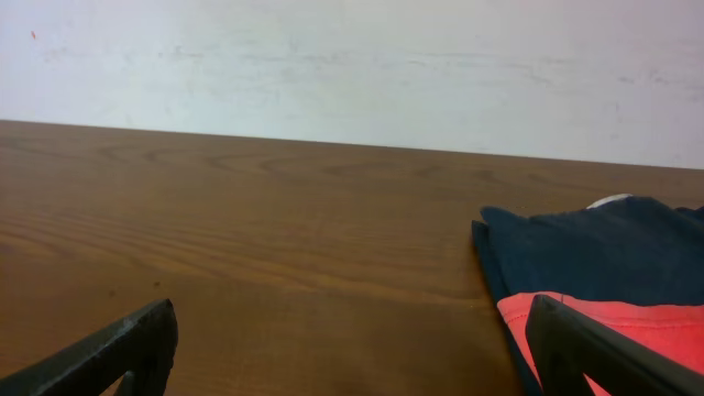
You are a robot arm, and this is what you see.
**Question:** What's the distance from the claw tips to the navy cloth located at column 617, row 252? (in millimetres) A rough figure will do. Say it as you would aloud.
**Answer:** Three hundred twenty-nine millimetres

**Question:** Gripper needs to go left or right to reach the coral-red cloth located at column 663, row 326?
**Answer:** Right

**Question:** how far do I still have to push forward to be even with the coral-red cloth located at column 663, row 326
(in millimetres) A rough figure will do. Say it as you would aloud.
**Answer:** One hundred twenty-eight millimetres

